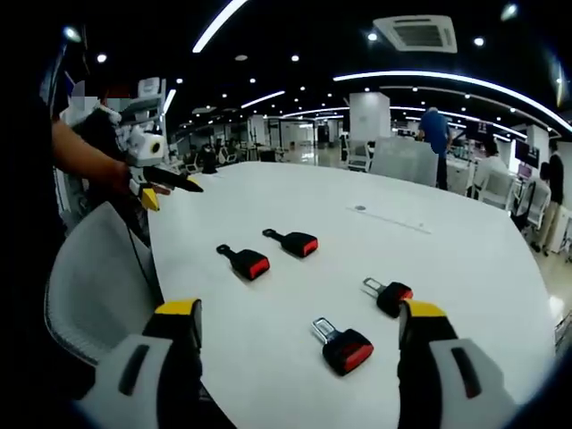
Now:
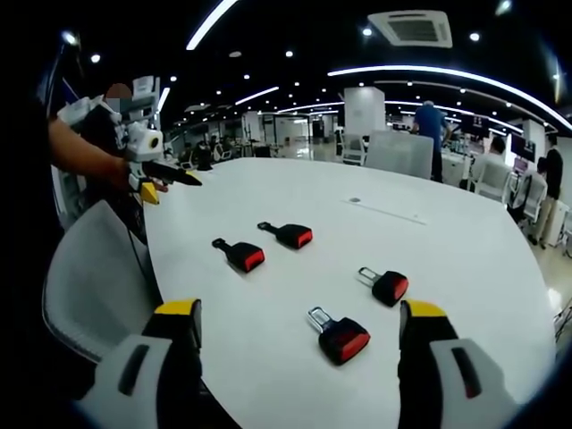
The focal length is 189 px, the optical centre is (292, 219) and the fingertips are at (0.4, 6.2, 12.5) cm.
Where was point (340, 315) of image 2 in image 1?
[344, 327]
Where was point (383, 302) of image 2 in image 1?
[388, 313]
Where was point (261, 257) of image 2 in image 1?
[266, 265]
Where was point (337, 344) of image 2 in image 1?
[341, 355]
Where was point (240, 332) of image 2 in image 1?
[244, 340]
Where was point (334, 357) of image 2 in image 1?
[338, 367]
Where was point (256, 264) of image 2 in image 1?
[261, 272]
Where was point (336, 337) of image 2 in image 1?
[341, 348]
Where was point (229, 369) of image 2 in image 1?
[231, 375]
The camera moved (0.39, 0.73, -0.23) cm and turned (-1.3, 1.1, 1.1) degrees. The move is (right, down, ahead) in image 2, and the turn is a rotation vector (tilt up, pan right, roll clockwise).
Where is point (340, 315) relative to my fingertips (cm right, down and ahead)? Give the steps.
In image 1: (344, 327)
Lens distortion: too large to triangulate
Estimated depth ≈ 23.2 cm
Right of the camera ≈ 6.5 cm
Down from the camera ≈ 13.4 cm
From the fingertips = (right, down, depth) − fingertips = (6.5, 13.4, 23.2) − (0.4, 6.2, 12.5) = (6.1, 7.2, 10.7) cm
Is that point where the fingertips would close? no
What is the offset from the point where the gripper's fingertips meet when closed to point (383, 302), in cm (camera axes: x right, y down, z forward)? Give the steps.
In image 1: (388, 313)
Lens distortion: too large to triangulate
Estimated depth ≈ 23.8 cm
Right of the camera ≈ 13.5 cm
Down from the camera ≈ 12.4 cm
From the fingertips = (right, down, depth) − fingertips = (13.5, 12.4, 23.8) − (0.4, 6.2, 12.5) = (13.1, 6.2, 11.3) cm
Is that point where the fingertips would close? no
